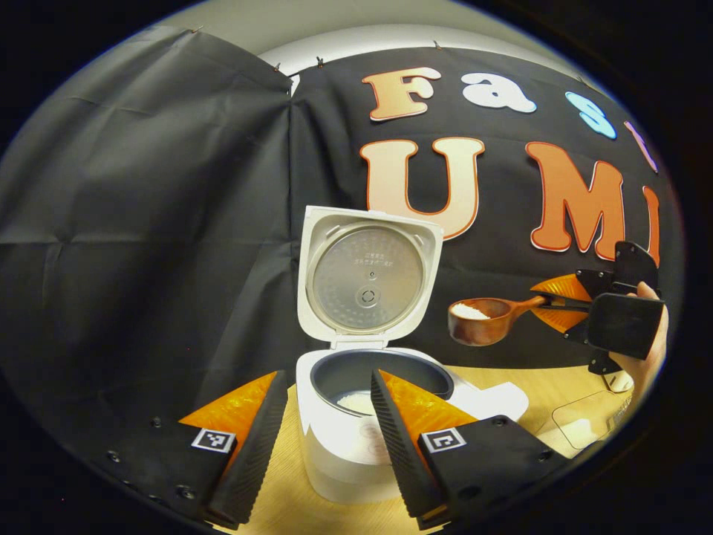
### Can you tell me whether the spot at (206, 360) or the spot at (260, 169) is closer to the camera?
The spot at (206, 360)

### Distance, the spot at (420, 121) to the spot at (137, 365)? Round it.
107 centimeters

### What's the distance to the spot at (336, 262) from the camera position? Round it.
39 centimeters

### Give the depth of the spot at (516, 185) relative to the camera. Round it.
46 centimeters

